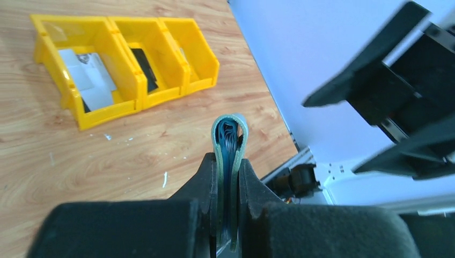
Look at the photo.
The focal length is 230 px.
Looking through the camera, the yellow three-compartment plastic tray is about 408 mm away.
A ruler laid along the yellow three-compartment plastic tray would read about 363 mm.
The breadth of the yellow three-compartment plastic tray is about 200 mm.
